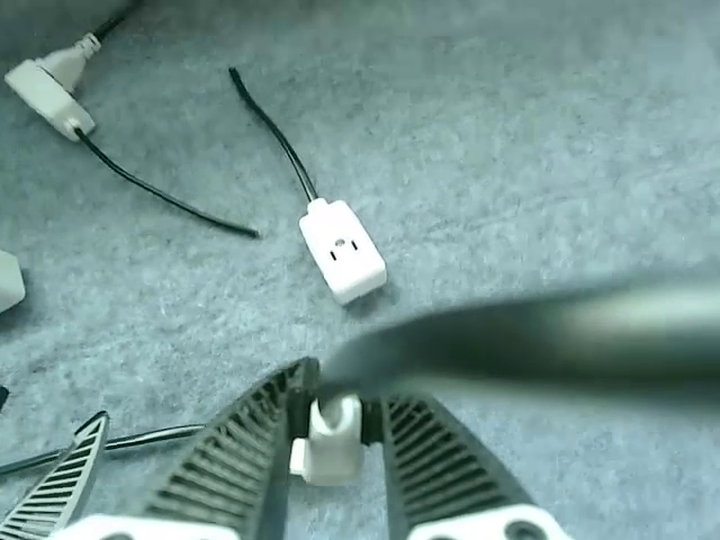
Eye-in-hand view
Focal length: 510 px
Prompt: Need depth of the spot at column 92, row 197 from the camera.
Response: 29.3 centimetres

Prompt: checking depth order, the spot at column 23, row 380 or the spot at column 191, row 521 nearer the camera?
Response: the spot at column 191, row 521

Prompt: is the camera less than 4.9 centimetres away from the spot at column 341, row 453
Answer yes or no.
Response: no

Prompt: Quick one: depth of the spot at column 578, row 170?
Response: 29.4 centimetres

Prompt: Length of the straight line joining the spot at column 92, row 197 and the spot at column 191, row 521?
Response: 26.7 centimetres

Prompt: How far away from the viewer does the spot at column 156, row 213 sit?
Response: 28.8 centimetres

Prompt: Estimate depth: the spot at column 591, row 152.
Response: 29.9 centimetres

